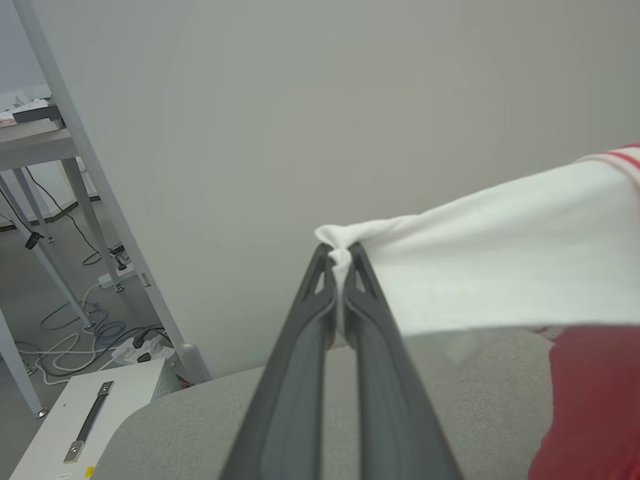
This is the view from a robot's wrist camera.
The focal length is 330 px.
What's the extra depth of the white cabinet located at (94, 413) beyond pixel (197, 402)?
234 mm.

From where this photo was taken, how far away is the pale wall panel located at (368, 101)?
549 mm.

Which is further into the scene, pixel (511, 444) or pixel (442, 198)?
Pixel (442, 198).

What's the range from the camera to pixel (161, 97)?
519 mm.

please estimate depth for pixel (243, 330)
781 mm.

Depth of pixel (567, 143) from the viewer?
612 mm.

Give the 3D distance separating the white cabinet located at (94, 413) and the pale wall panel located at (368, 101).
907 mm.

